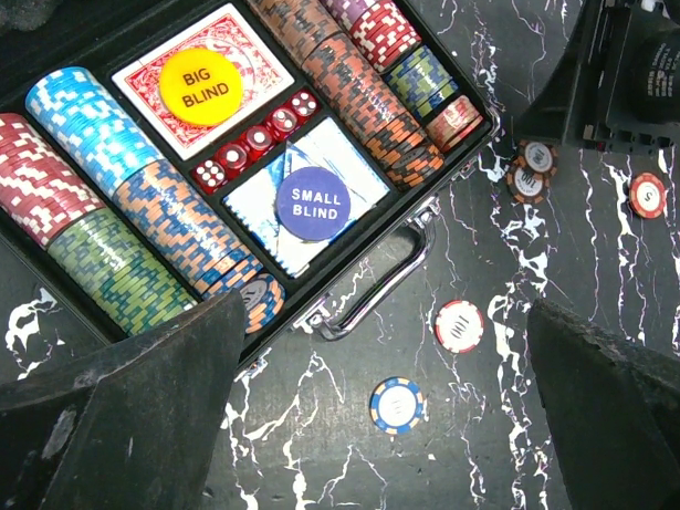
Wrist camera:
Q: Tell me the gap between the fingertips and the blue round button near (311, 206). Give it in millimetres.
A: about 165 millimeters
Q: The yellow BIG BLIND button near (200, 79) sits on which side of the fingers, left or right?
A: left
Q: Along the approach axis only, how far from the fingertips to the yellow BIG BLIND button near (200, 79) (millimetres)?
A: about 185 millimeters
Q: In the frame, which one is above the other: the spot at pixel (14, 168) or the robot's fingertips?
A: the spot at pixel (14, 168)
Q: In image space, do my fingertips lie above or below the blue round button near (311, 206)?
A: below
